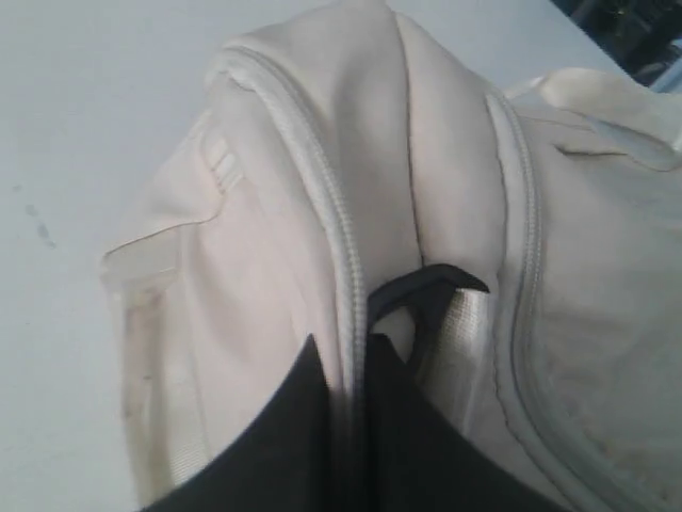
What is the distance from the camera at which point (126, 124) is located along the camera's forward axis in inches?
12.65

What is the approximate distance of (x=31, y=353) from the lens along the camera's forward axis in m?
0.229

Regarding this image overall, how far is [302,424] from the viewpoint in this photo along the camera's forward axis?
8.0 cm

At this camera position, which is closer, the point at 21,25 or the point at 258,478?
the point at 258,478

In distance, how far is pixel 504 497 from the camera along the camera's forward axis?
0.061m

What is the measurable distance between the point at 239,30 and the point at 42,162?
19.6 cm

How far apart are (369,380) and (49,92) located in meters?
0.306

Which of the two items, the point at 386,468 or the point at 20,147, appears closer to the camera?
the point at 386,468

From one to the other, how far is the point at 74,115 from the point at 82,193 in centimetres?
5.9

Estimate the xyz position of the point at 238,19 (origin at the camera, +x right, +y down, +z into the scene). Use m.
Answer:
(-0.082, -0.171, 0.426)

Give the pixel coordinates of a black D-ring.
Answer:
(426, 287)

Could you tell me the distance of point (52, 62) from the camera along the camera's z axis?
0.332 m

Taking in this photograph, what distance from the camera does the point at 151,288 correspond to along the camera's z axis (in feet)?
0.846

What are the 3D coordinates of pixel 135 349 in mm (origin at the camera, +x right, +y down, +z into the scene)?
(-94, 54, 245)

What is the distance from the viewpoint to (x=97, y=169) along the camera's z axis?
29.6 cm

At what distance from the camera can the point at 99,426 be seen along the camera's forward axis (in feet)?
0.728

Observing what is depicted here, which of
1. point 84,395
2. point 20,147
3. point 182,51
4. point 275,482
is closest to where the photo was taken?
point 275,482
